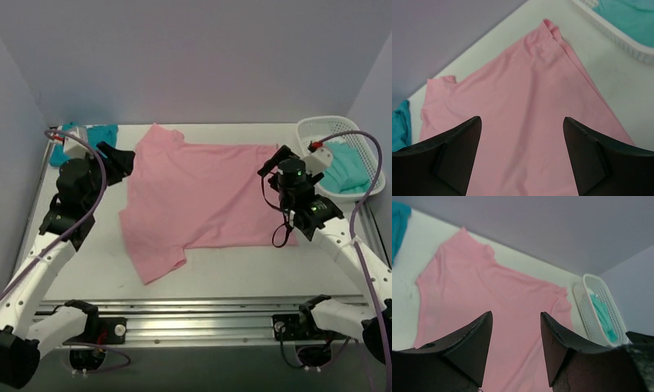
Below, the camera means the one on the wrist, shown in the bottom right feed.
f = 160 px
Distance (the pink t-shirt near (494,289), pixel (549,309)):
24.9 cm
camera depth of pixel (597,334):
67.2 cm
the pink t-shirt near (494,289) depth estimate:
52.2 cm
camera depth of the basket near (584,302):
73.0 cm
